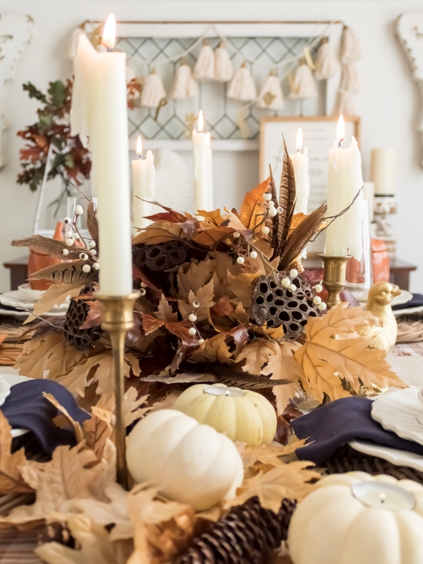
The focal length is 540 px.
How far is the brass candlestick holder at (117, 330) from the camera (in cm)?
35.9
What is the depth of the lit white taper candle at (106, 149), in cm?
34.0
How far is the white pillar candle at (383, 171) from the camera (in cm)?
242.2
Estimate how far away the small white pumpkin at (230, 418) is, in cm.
48.9
